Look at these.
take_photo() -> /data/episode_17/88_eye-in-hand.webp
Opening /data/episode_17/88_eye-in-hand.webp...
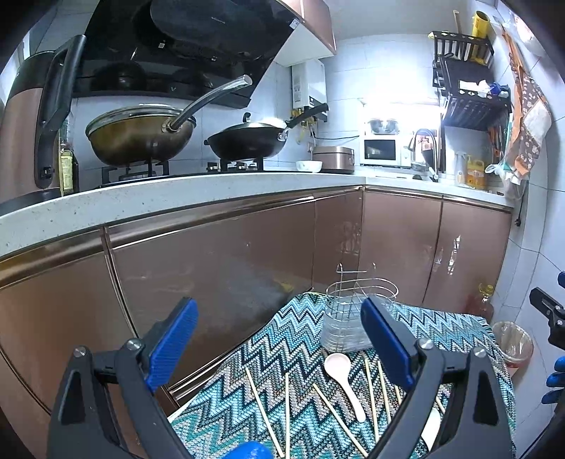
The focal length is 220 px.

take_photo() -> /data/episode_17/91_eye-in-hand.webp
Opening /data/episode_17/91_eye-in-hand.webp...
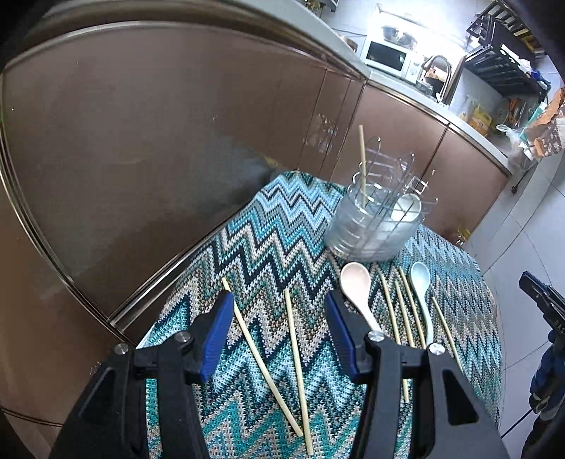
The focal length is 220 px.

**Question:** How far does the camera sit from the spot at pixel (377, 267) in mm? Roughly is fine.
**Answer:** 322 millimeters

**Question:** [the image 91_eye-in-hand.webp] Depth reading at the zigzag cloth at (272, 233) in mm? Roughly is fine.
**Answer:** 319 millimeters

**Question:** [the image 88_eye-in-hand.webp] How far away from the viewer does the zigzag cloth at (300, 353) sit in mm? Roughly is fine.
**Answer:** 394 millimeters

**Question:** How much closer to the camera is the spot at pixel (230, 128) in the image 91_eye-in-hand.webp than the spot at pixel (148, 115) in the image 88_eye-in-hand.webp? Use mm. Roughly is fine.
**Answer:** 105 millimeters

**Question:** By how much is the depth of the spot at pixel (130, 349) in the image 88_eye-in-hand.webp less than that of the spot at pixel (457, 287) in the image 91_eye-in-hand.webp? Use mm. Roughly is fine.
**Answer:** 261 millimeters

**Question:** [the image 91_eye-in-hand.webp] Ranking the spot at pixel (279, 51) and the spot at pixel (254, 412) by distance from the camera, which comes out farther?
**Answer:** the spot at pixel (279, 51)

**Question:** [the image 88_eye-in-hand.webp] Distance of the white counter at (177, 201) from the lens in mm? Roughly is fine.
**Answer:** 294 millimeters

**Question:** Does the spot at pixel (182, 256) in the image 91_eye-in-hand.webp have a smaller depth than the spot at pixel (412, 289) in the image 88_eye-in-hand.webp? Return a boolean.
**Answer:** true

